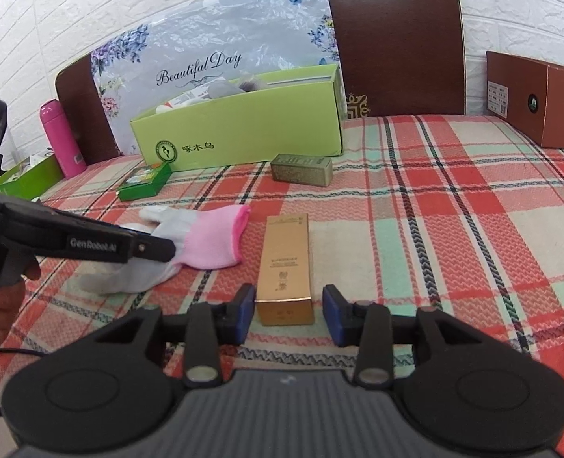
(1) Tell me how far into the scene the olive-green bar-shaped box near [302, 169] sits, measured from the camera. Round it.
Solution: Its depth is about 29 cm.
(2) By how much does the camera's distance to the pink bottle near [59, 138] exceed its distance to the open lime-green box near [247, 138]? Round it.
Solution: About 17 cm.
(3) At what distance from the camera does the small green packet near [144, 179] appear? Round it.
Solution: Looks like 34 cm.
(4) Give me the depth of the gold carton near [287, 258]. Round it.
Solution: Estimated at 18 cm.
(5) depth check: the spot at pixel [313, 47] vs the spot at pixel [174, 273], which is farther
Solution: The spot at pixel [313, 47] is further away.
